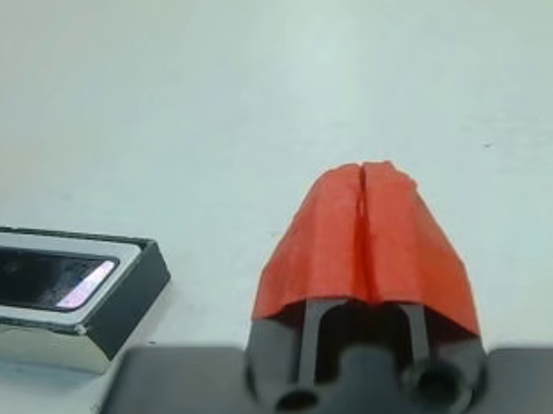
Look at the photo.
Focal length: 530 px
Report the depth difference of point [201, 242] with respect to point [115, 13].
My estimate is -14.6 in.

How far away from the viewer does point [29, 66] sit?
The camera is 19.9 in from point [29, 66].

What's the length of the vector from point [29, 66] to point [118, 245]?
It comes to 14.0 in.

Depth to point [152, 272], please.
8.5 in from the camera.

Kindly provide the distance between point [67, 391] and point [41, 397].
My estimate is 0.3 in.

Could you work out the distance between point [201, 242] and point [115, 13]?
roughly 18.0 in

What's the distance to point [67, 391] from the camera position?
That's 7.6 in.

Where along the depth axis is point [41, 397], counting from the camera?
That's 7.6 in.

